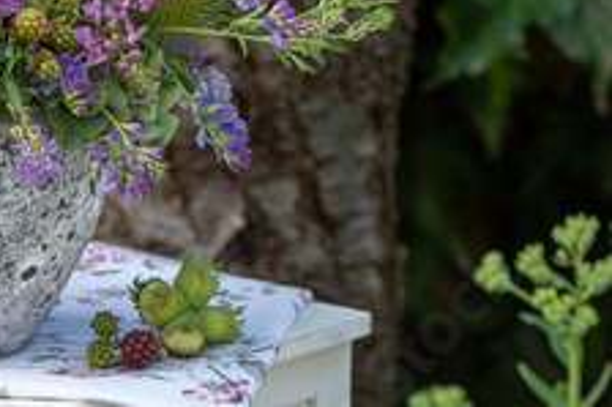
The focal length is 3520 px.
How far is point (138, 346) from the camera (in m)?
2.073
